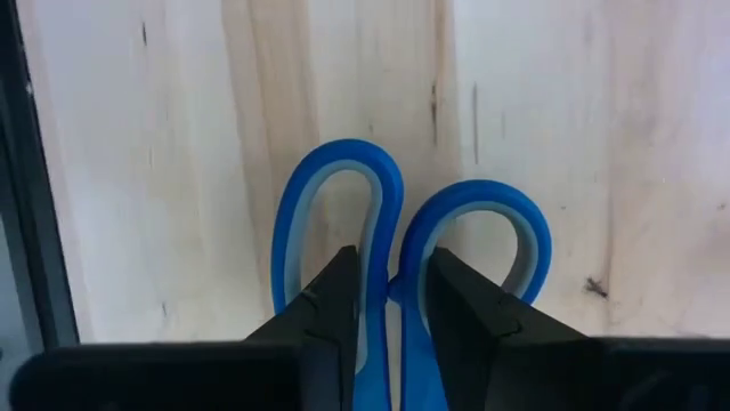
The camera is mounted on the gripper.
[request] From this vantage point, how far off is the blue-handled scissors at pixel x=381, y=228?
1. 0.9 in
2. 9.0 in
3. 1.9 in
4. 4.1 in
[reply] 4
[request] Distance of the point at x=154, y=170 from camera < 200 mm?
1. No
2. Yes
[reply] 2
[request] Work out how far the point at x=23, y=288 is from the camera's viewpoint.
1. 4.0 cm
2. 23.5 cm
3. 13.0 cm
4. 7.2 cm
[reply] 3
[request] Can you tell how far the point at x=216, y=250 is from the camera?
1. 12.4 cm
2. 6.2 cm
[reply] 1
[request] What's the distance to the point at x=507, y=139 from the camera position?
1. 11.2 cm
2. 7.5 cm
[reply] 1
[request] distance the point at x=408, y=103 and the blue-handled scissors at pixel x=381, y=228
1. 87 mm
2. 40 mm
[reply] 2
